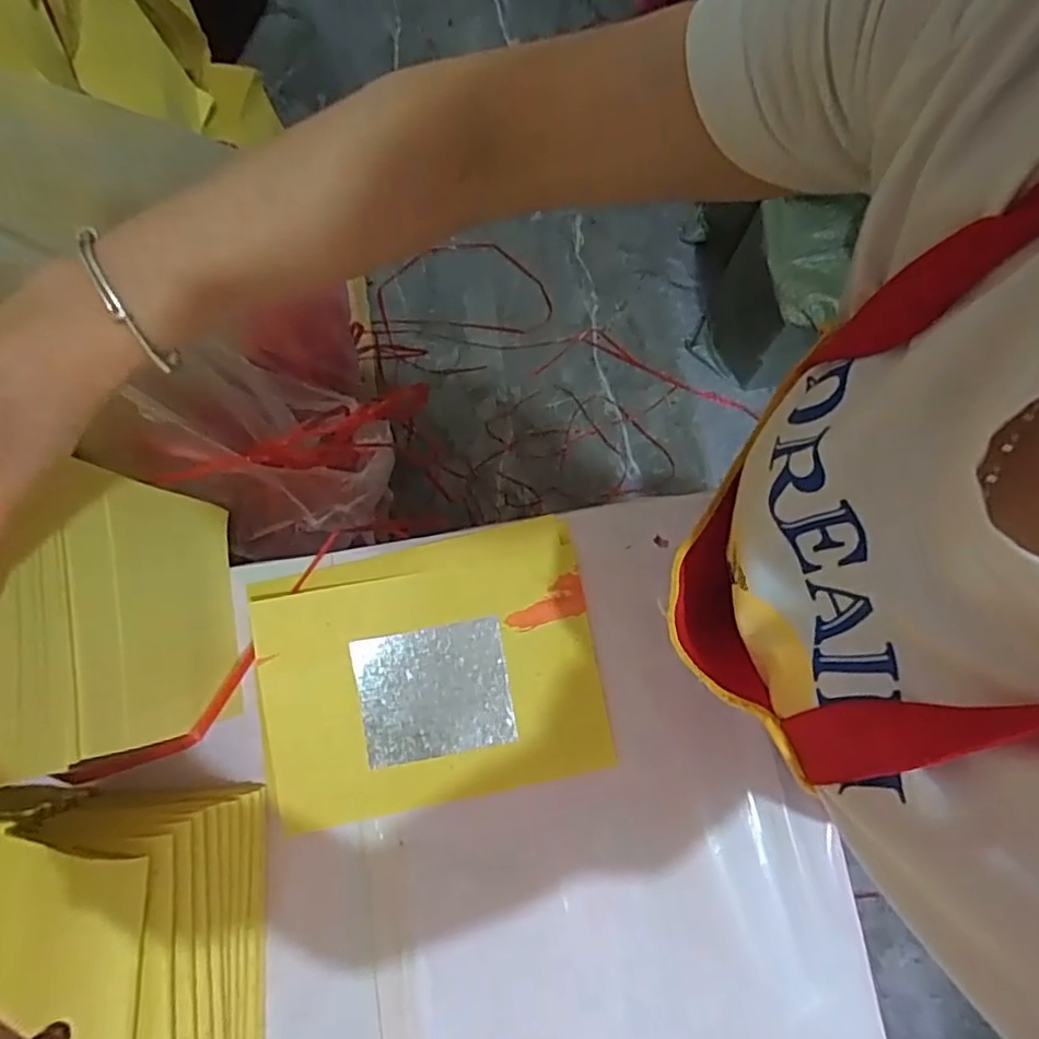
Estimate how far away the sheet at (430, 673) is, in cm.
46.7
